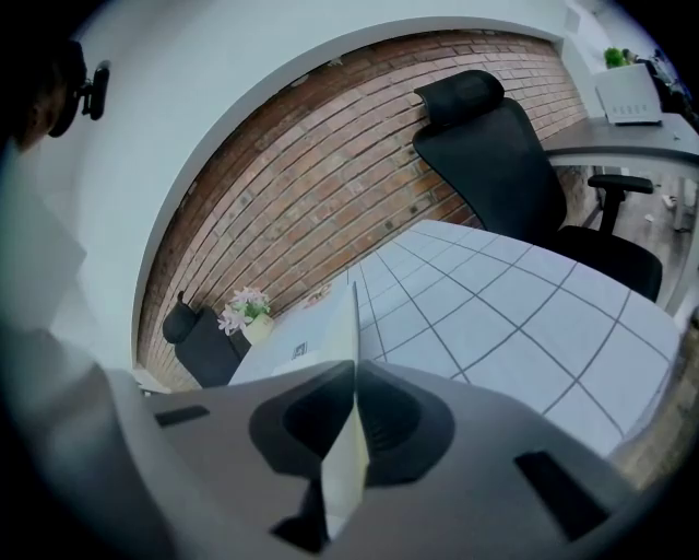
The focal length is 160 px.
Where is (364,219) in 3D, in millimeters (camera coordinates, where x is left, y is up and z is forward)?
(-33, 216, 586)

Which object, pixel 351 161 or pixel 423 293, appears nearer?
pixel 423 293

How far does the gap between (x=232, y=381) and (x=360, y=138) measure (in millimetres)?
929

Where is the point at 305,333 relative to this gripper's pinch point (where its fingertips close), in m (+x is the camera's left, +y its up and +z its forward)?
(0.118, -0.084, 0.282)

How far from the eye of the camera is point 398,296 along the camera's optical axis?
0.28 metres

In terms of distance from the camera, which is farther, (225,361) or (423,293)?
(225,361)

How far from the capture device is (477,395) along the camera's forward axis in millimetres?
51

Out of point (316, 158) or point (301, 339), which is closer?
point (301, 339)

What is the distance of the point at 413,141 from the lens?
0.42 m

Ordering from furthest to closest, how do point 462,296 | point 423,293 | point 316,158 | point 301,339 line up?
point 316,158 > point 301,339 > point 423,293 > point 462,296

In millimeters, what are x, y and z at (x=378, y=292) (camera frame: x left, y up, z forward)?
(-47, -30, 333)

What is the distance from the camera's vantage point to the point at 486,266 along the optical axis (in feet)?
0.65

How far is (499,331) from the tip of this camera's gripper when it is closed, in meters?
0.15

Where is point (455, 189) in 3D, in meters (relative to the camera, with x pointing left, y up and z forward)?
(-0.316, 0.278, 0.435)

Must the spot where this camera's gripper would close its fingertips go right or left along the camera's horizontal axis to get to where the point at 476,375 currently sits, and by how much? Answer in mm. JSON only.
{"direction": "right", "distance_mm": 112}

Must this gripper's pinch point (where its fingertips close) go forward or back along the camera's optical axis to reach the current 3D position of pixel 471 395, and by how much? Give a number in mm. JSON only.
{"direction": "back", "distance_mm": 55}

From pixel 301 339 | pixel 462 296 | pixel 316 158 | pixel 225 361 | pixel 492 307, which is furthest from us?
pixel 225 361

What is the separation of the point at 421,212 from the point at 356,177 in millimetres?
271

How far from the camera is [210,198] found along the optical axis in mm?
519

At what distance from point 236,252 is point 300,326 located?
46.9 centimetres

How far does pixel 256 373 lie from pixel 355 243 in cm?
53.2

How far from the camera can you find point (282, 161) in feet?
1.62

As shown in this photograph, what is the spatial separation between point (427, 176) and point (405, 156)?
0.11 metres

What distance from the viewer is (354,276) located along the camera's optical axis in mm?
498

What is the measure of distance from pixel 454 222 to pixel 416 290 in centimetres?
51.0

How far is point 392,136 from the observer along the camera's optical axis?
473mm

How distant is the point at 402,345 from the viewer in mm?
192
